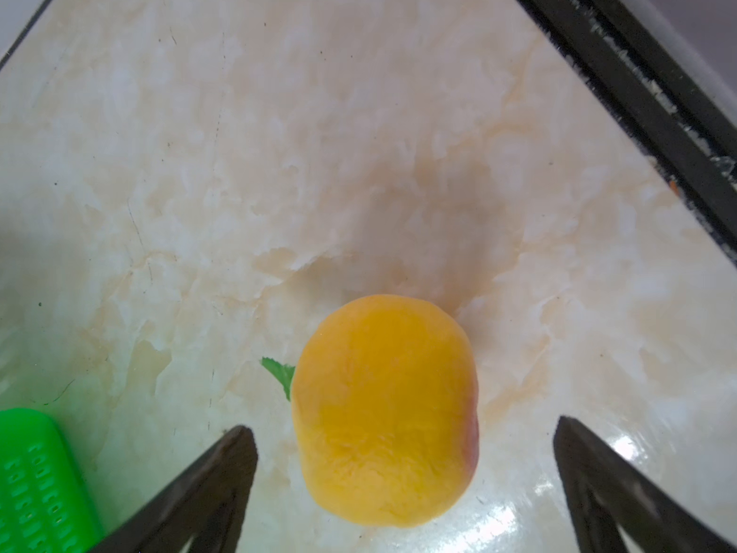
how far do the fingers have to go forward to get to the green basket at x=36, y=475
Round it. 5 centimeters.
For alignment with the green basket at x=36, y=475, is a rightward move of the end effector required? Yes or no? No.
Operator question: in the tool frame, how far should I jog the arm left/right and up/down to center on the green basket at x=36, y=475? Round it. Left 22 centimeters, down 11 centimeters.
